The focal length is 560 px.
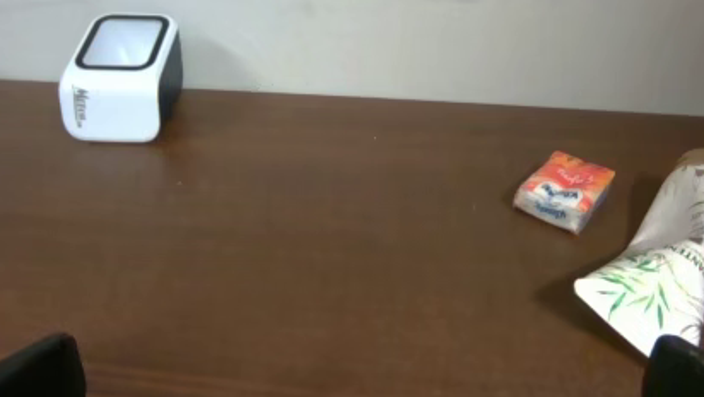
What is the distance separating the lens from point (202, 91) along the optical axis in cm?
62.5

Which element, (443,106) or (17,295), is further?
(443,106)

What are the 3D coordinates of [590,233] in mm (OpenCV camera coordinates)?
(179, 26, 416)

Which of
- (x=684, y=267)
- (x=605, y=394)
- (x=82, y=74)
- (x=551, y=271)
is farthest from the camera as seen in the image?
(x=82, y=74)

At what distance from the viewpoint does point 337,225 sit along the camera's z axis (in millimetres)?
419

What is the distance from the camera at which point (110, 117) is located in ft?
1.650

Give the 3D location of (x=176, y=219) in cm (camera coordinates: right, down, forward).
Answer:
(-13.2, 1.6, 42.0)

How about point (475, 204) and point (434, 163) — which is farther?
point (434, 163)

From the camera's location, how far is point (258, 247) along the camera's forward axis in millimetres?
396

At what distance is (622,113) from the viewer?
0.611 meters

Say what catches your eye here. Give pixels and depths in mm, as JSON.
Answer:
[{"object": "tube", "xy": [663, 259], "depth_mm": 337}]

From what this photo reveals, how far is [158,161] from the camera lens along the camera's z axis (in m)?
0.493

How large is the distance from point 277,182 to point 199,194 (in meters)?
0.064

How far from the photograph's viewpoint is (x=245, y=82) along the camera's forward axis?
631 millimetres

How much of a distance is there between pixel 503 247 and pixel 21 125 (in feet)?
1.540

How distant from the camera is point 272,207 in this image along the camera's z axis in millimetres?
436

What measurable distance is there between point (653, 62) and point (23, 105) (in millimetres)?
678
